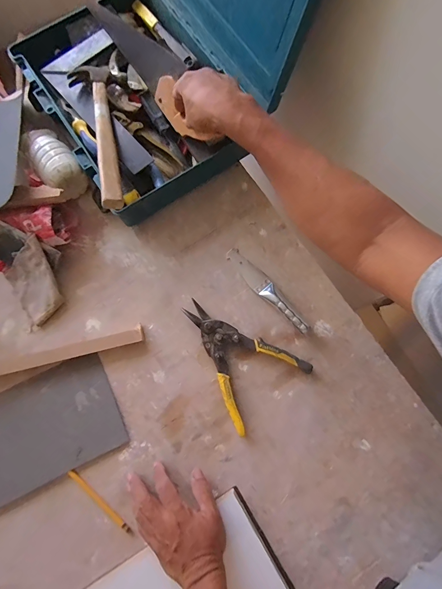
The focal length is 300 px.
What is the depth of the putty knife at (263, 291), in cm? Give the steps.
Opposite edges: (228, 251), (308, 331)
Real span parallel to the image plane: about 20.3 cm
Span in the image = sqrt((308 - 228)^2 + (331 - 251)^2) = 113 px
Depth = focal length * real span / span in the image = 300 * 20.3 / 113 = 53.9 cm
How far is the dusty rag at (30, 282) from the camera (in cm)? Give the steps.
Opposite edges: (30, 234), (32, 330)
Real span parallel to the image plane: about 17.0 cm
Span in the image = sqrt((32 - 30)^2 + (330 - 234)^2) = 96 px
Depth = focal length * real span / span in the image = 300 * 17.0 / 96 = 53.1 cm
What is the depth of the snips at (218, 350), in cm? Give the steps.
Opposite edges: (192, 297), (244, 437)
Real span parallel to the image plane: about 25.7 cm
Span in the image = sqrt((244 - 192)^2 + (437 - 297)^2) = 149 px
Depth = focal length * real span / span in the image = 300 * 25.7 / 149 = 51.7 cm
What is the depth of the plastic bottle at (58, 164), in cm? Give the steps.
Opposite edges: (34, 130), (75, 198)
Real span parallel to the image plane: about 14.9 cm
Span in the image = sqrt((75 - 34)^2 + (198 - 130)^2) = 79 px
Depth = focal length * real span / span in the image = 300 * 14.9 / 79 = 56.6 cm
